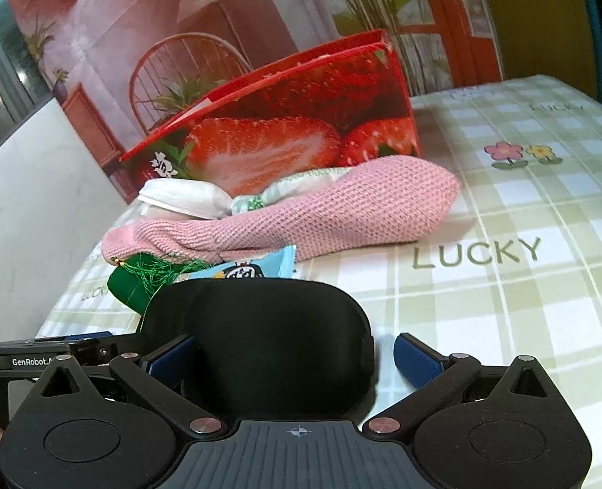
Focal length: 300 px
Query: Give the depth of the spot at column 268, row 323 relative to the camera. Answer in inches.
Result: Roughly 5.2 inches from the viewpoint.
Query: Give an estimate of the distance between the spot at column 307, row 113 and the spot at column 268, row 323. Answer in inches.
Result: I get 6.7 inches.
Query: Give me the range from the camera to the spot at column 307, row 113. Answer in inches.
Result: About 9.0 inches from the camera.
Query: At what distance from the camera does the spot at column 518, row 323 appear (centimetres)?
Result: It's 13.0 centimetres away.
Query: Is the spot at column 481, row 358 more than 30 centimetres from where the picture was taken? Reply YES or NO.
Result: NO
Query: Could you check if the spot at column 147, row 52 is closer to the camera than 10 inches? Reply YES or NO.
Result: NO
